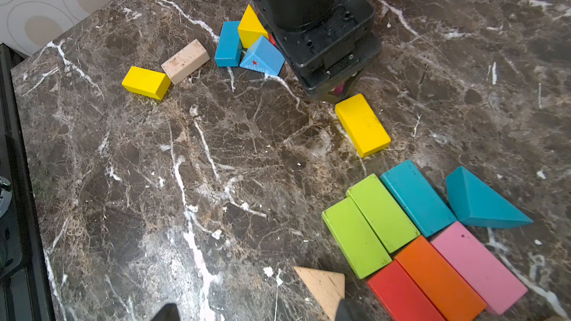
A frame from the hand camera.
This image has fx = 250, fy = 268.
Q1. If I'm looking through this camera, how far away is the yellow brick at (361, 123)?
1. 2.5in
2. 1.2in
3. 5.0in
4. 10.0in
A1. 4.

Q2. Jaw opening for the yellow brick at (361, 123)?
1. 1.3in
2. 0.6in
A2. 1.

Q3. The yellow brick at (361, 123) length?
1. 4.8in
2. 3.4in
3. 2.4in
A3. 3.

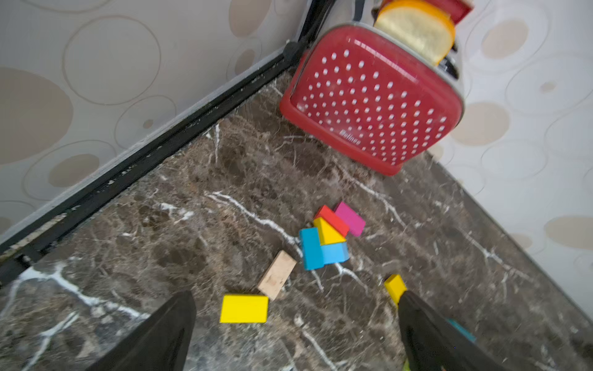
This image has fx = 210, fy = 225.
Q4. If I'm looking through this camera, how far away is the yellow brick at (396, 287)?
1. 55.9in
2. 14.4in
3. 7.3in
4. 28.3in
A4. 2.

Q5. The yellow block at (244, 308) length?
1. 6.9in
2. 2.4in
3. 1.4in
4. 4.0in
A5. 2.

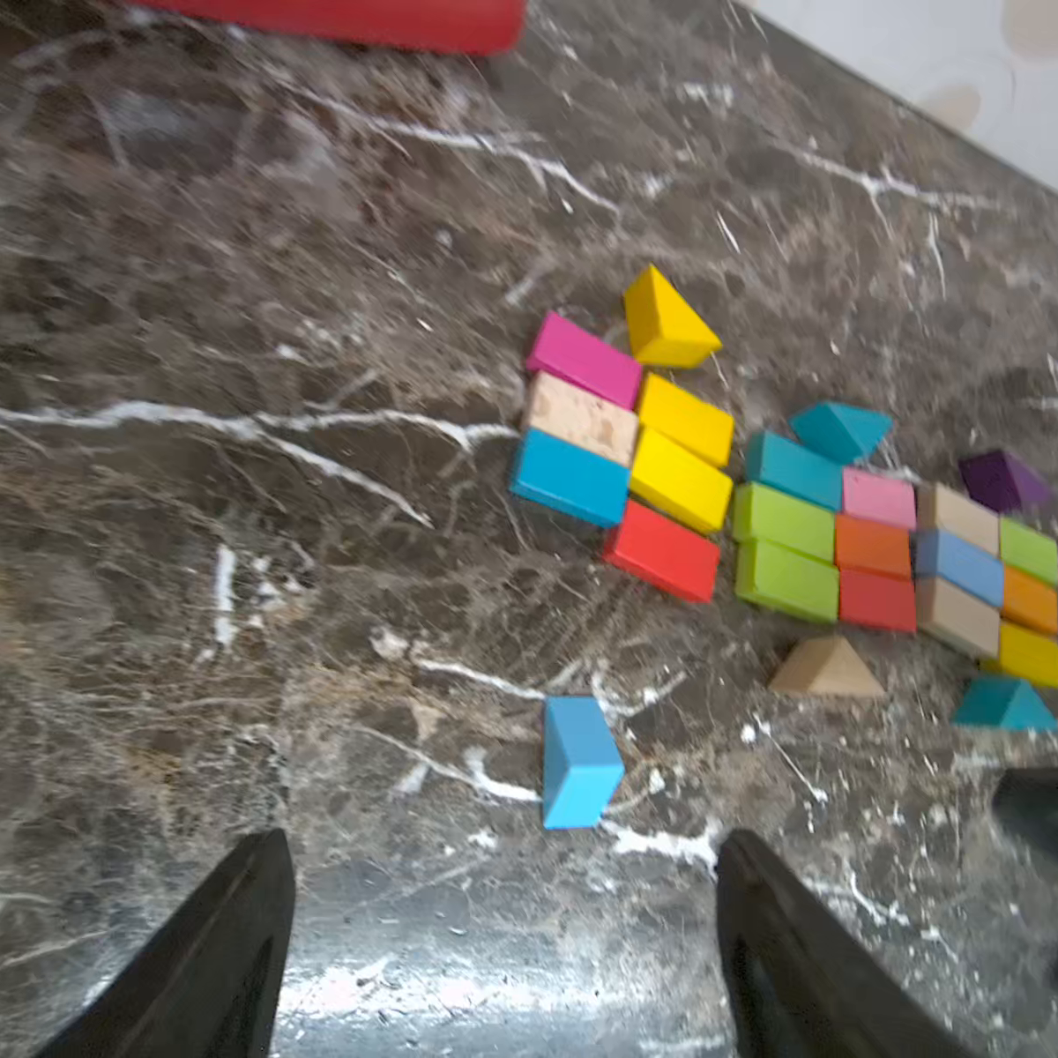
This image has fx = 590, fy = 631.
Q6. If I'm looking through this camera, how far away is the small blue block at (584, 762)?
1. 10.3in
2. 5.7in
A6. 1.

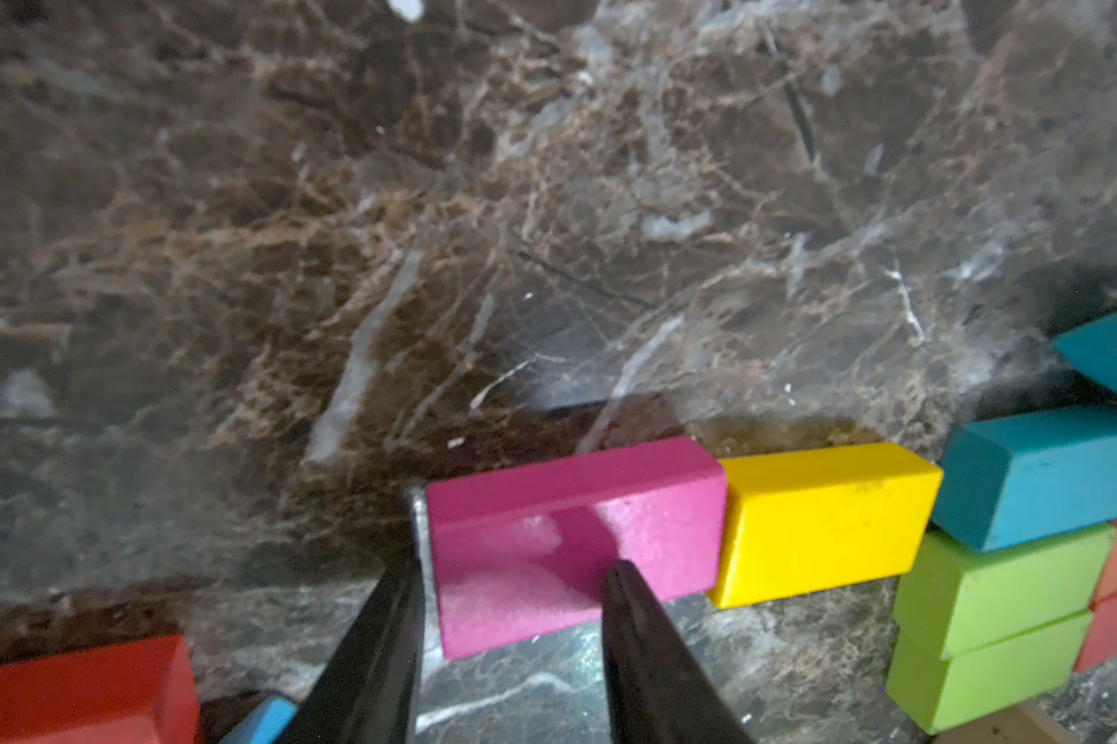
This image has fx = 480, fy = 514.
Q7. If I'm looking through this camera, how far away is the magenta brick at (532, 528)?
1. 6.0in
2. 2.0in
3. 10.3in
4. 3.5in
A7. 4.

